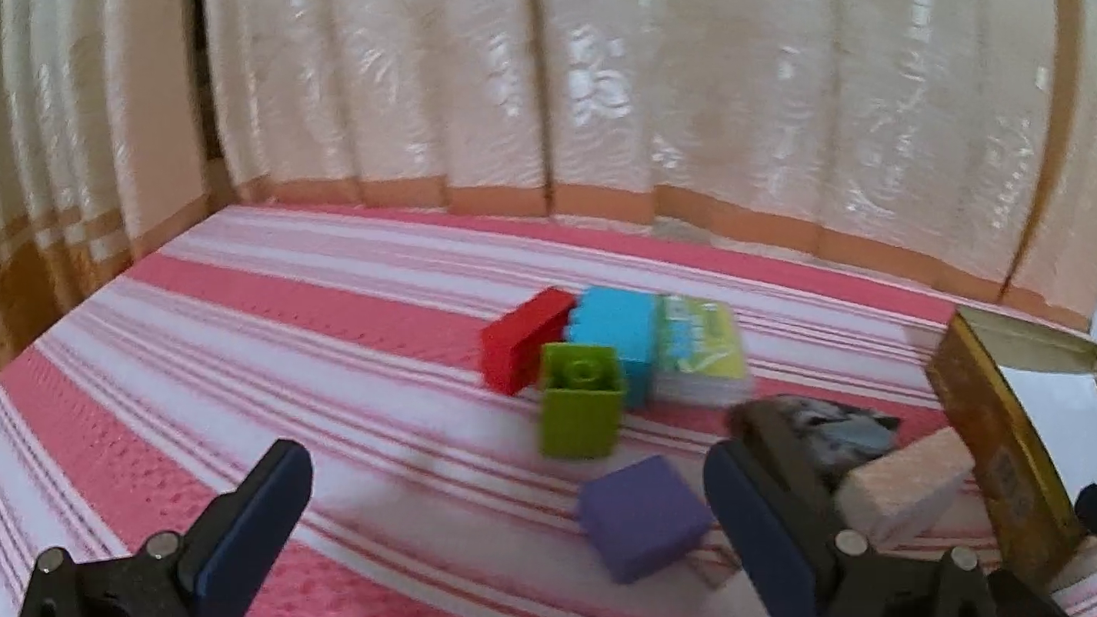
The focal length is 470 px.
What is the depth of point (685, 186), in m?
0.387
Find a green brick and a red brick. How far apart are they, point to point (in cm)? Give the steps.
Green brick: at (580, 399), depth ~ 17.7 cm
Red brick: at (525, 338), depth ~ 21.9 cm
Gap in the image plane ~ 2.9 cm
Depth gap = 21.9 - 17.7 = 4.2 cm
Total distance = sqrt(gap in the image plane**2 + depth gap**2) = sqrt(2.9**2 + 4.2**2) = 5.1 cm
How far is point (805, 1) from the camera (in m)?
0.239
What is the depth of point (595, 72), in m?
0.320
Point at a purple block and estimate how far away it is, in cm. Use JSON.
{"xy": [644, 515], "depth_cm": 15.2}
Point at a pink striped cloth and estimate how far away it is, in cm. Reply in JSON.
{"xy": [290, 338], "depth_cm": 27.4}
